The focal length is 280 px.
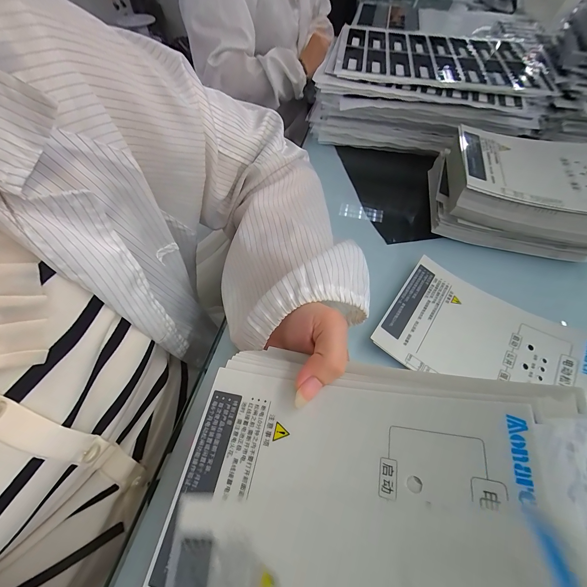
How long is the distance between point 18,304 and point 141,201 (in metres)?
0.113

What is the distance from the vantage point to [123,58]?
0.644ft

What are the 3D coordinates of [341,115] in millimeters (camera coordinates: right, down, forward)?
(71, -265, 417)

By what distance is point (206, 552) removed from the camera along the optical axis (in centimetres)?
14.1

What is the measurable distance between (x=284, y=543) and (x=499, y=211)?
0.340 metres

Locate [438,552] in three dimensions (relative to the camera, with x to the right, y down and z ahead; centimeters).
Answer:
(6.1, 10.9, 11.4)

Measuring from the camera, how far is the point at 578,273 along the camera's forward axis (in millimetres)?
485

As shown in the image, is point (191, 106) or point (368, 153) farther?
point (368, 153)

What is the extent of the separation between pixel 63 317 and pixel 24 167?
0.093m

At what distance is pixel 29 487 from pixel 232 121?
0.329 metres

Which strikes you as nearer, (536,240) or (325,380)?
(325,380)

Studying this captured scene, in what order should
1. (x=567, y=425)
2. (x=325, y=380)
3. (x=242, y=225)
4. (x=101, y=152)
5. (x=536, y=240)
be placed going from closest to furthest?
(x=567, y=425), (x=325, y=380), (x=101, y=152), (x=242, y=225), (x=536, y=240)

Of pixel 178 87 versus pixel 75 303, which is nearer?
pixel 75 303

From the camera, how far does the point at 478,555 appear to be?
4.24 inches

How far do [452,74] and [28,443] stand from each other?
0.597 m

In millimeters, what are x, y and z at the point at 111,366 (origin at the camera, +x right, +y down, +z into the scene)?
(-151, 60, 227)

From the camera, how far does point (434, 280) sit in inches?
11.81

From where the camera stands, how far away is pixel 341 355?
0.168 m

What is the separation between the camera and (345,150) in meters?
0.459

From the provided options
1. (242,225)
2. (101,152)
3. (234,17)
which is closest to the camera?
(101,152)

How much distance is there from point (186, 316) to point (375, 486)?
266 mm

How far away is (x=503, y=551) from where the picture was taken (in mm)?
105

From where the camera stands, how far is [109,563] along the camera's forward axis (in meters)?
0.238
